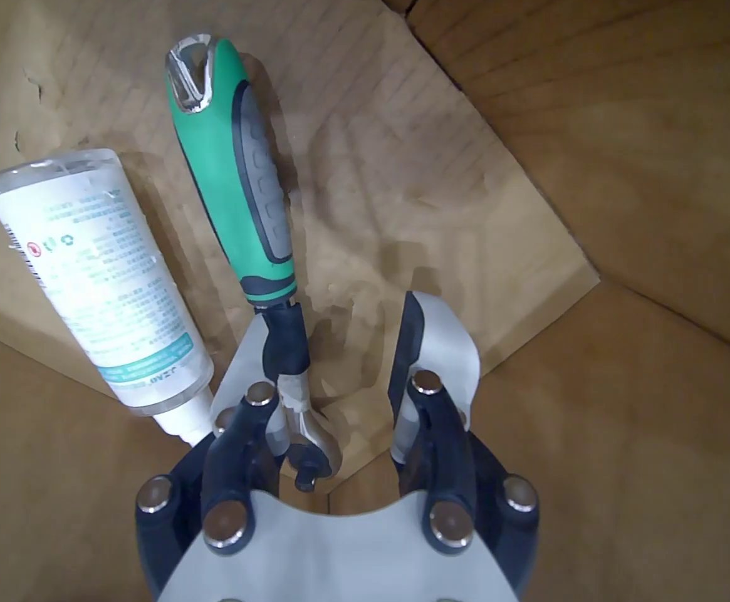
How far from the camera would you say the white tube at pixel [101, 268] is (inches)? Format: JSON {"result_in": 3.5}
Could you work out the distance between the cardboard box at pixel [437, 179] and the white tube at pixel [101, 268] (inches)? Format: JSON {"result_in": 4.8}
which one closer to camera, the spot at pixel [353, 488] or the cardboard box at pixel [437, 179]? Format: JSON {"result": "cardboard box at pixel [437, 179]"}
